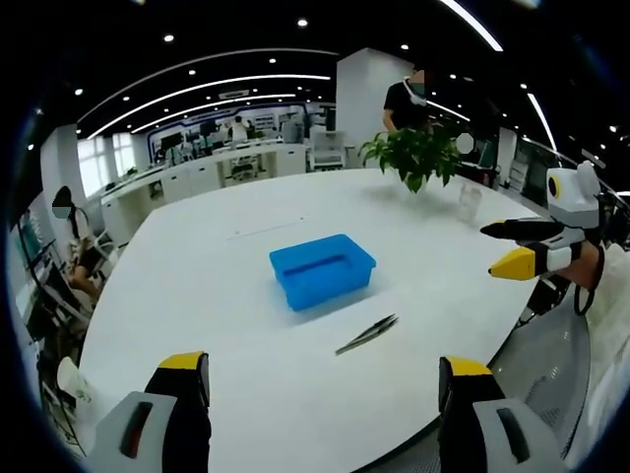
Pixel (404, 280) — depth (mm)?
398 mm
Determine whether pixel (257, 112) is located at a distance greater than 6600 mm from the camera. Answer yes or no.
no
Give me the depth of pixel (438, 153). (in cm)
57.5 cm
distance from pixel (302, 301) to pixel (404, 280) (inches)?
8.2 in
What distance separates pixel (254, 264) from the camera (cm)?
44.0 cm
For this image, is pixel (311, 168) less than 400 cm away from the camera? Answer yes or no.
yes
